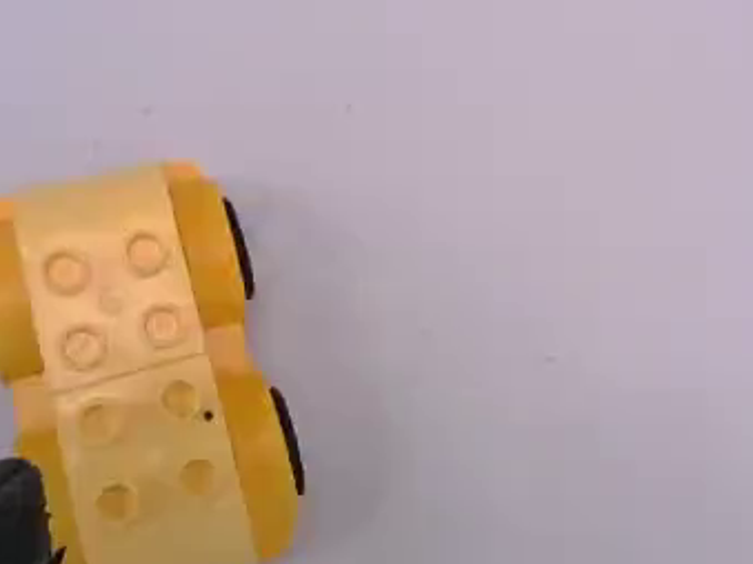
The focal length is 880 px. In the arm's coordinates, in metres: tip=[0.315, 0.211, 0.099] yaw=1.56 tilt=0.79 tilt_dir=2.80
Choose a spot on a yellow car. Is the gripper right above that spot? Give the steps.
Yellow car: pixel (121, 420)
Where the gripper would land: (307, 471)
Error right in the image ≈ -0.041 m
Error up in the image ≈ 0.011 m
Image right, in the arm's axes = (cos(yaw), sin(yaw)) = (cos(1.56), sin(1.56)) = (0.011, 1.000)
Image up, in the arm's axes = (-sin(yaw), cos(yaw)) = (-1.000, 0.011)
Move = error right × image right + error up × image up = -0.041 × (0.011, 1.000) + 0.011 × (-1.000, 0.011) = (-0.011, -0.041) m
New position = tip + move = (0.315, 0.211) + (-0.011, -0.041) = (0.304, 0.170) m
Length of the move = √((-0.011)² + (-0.041)²) = 0.042 m
Lined up (within 0.02 m)? 0.042 ≥ 0.02, so no
